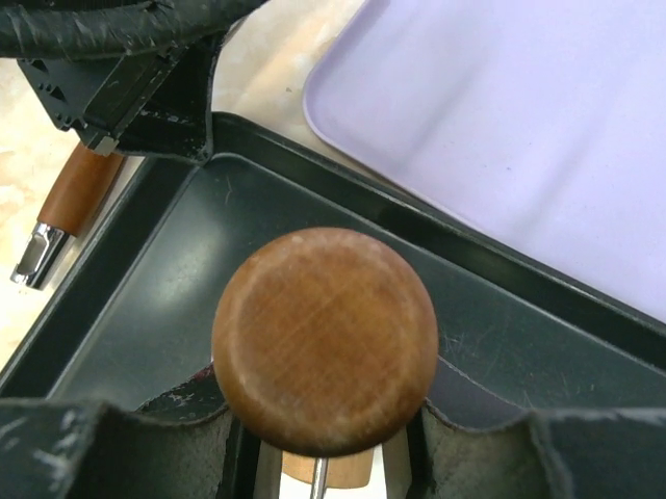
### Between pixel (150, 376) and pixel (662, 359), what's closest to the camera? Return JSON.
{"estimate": "pixel (662, 359)"}

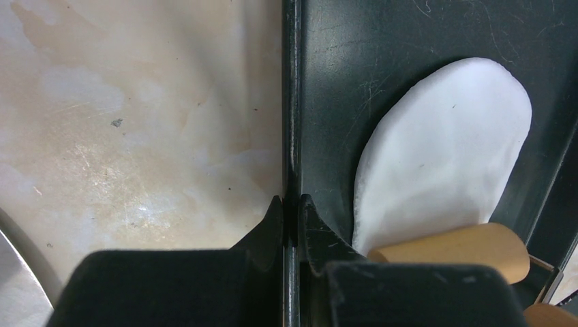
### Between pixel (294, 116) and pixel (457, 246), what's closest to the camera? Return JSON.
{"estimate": "pixel (294, 116)"}

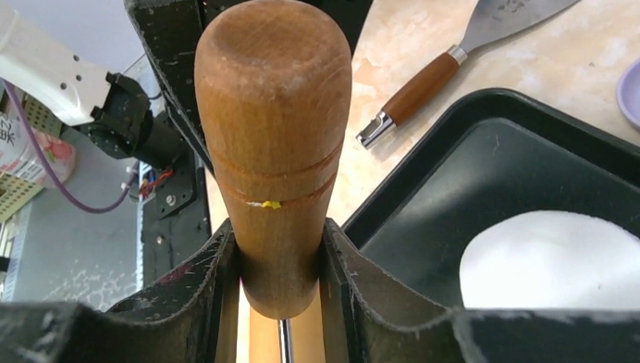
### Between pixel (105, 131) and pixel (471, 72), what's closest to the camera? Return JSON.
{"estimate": "pixel (471, 72)"}

